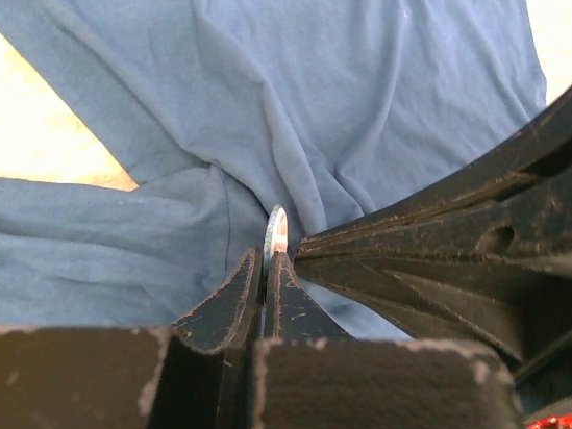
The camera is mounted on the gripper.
distance from camera to the spot at [553, 83] ... 0.390 meters
farther of the spot at [28, 311] and the spot at [377, 70] ... the spot at [377, 70]
the spot at [532, 425] vs the spot at [557, 22] farther ... the spot at [557, 22]
the spot at [562, 38] range from camera ... 0.403 meters
